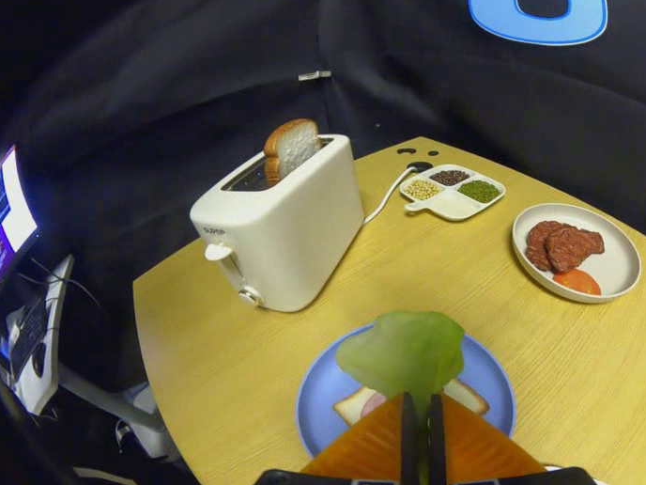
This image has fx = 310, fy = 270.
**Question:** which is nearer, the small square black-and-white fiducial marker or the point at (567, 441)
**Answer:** not in the image

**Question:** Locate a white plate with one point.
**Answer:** (616, 273)

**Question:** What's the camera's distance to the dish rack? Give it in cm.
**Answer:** no dish rack visible

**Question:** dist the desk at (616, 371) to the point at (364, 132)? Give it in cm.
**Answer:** 99.0

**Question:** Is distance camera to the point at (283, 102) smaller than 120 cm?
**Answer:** yes

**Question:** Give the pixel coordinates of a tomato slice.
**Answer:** (578, 282)

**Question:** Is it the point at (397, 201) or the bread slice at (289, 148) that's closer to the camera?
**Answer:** bread slice at (289, 148)

